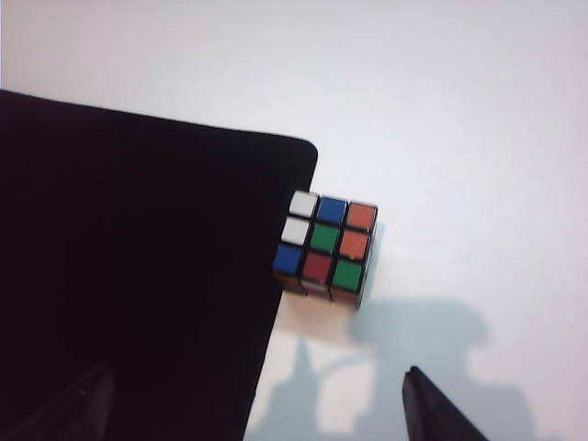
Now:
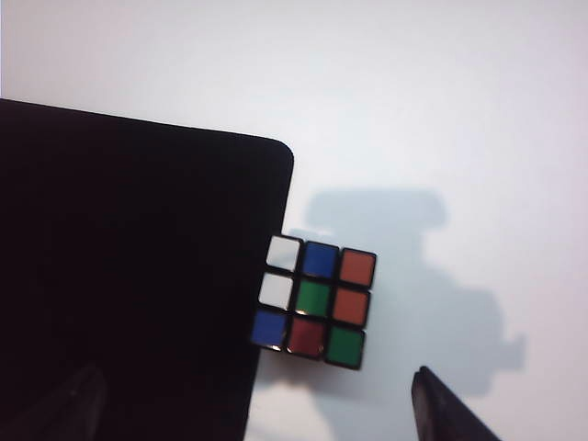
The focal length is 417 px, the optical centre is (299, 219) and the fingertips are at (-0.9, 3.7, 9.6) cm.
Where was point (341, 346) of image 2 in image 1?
[344, 274]
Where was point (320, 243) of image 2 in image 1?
[332, 199]
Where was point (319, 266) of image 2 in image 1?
[330, 215]
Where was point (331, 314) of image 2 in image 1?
[338, 250]
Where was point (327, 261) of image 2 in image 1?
[337, 211]
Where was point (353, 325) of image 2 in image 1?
[355, 259]
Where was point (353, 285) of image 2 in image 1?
[357, 229]
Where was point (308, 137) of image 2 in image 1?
[326, 139]
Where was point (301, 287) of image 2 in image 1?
[315, 229]
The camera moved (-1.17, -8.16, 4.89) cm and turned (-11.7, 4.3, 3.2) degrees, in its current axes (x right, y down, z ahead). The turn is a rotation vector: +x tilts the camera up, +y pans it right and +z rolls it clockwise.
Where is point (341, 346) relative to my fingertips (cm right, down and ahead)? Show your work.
In image 1: (344, 274)
Lens distortion: small
With the camera's turn undone = (344, 274) rotated by (11.7, -4.3, -3.2) degrees = (313, 187)
Shift in y = 187 − 346 = -159 px
Pixels from centre = 187 − 219 = -32 px
Depth = (focal length × move down − pixels from centre × move ahead) / shift = (417 × (-8.16) − (-32) × 4.89) / (-159) = (-3402.72 − (-156.48)) / (-159) = -3246.24 / (-159) = 20.4 cm
Right of the camera = (x − centre x) × depth / focal length = (341 − 299) × 20.4 / 417 = 2.1 cm
Down from the camera = (y − centre y) × depth / focal length = (346 − 219) × 20.4 / 417 = 6.2 cm
Offset = (right, down, depth) − fingertips = (2.1, 6.2, 20.4) − (-0.9, 3.7, 9.6) = (3.0, 2.5, 10.8) cm
If I closed now, would that point be between the fingertips? no
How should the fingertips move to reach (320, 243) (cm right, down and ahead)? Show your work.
In image 1: (332, 199)
Lens distortion: small
With the camera's turn undone = (332, 199) rotated by (11.7, -4.3, -3.2) degrees = (297, 111)
Shift in y = 111 − 243 = -132 px
Pixels from centre = 111 − 219 = -108 px
Depth = (focal length × move down − pixels from centre × move ahead) / shift = (417 × (-8.16) − (-108) × 4.89) / (-132) = (-3402.72 − (-528.12)) / (-132) = -2874.6 / (-132) = 21.8 cm
Right of the camera = (x − centre x) × depth / focal length = (320 − 299) × 21.8 / 417 = 1.1 cm
Down from the camera = (y − centre y) × depth / focal length = (243 − 219) × 21.8 / 417 = 1.3 cm
Offset = (right, down, depth) − fingertips = (1.1, 1.3, 21.8) − (-0.9, 3.7, 9.6) = (2.0, -2.4, 12.2) cm
If I closed now, would that point be between the fingertips? no
